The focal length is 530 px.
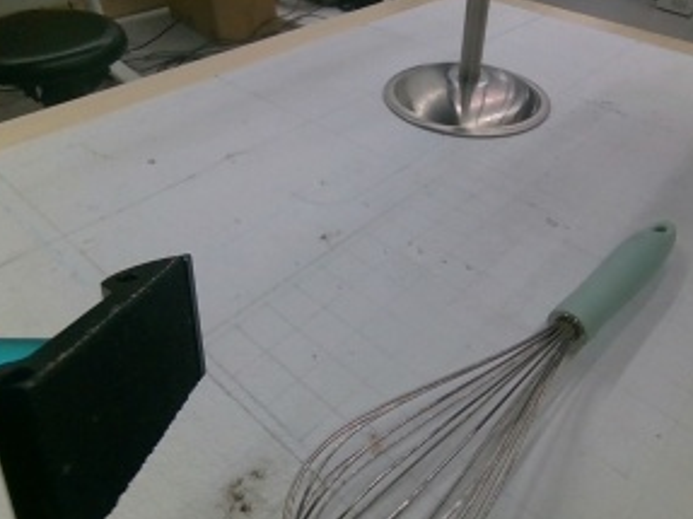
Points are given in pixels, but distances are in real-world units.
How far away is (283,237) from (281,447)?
13.6 cm

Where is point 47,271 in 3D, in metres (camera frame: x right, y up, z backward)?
(-0.166, -0.007, -0.310)

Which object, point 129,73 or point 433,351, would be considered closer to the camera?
point 433,351

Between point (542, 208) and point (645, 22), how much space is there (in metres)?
2.628

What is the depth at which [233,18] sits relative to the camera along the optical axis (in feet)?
7.147

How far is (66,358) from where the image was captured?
6.4 centimetres

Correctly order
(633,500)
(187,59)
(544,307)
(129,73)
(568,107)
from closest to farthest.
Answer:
(633,500)
(544,307)
(568,107)
(129,73)
(187,59)

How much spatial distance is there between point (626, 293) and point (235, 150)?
287 millimetres

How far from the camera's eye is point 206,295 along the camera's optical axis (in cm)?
29.2

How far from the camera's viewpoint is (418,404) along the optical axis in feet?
0.777

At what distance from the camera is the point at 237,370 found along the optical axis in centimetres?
25.5

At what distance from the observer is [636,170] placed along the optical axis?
37.1 centimetres

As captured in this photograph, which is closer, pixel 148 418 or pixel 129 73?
pixel 148 418

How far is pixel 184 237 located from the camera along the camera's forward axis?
327 millimetres

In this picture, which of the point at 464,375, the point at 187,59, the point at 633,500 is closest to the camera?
the point at 633,500

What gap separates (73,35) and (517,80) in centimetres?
104.6

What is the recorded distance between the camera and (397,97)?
1.493ft

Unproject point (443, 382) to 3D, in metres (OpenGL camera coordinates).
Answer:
(0.046, -0.058, -0.245)

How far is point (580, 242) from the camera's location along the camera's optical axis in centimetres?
31.4

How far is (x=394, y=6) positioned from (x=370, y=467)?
2.159 ft

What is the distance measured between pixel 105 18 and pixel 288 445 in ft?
4.214

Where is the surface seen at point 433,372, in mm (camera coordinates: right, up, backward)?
(42, -54, -249)

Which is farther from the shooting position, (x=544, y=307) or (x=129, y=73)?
(x=129, y=73)
